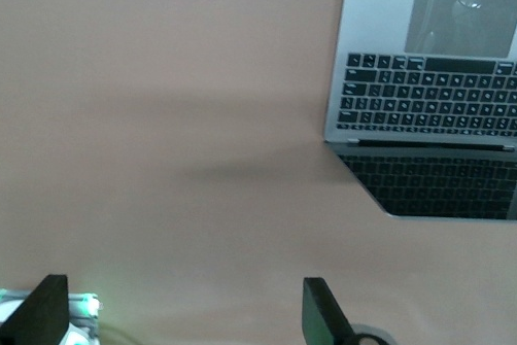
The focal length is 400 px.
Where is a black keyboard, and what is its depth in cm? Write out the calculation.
Position in the image: (413, 94)
Opposite edges: (437, 133), (440, 58)
Apparent size = √((440 - 437)² + (133 - 58)²) = 75 px
True size ≈ 10.1 cm
Distance = focal length × true size / apparent size = 400 × 10.1 / 75 = 53.9 cm
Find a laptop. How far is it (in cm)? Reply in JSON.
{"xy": [432, 116], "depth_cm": 52.6}
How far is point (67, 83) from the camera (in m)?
0.501
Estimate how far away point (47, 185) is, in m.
0.550
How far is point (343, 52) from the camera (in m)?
0.494
